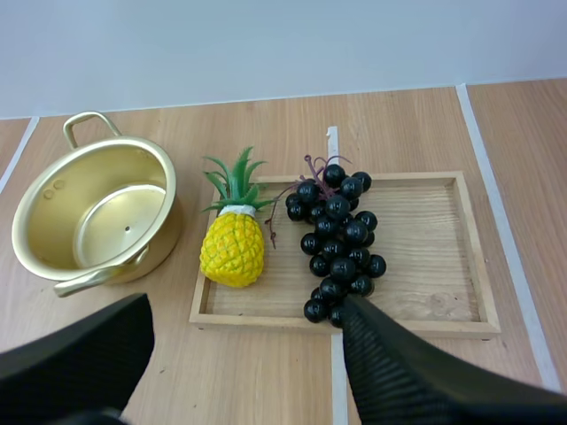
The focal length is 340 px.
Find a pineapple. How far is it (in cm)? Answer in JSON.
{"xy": [231, 257], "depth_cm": 29.0}
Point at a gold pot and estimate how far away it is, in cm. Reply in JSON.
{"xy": [97, 220], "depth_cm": 40.1}
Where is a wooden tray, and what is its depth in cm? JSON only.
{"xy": [434, 288], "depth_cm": 30.9}
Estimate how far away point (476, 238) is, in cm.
31.1
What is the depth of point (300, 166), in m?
0.408
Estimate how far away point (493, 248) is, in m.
0.328
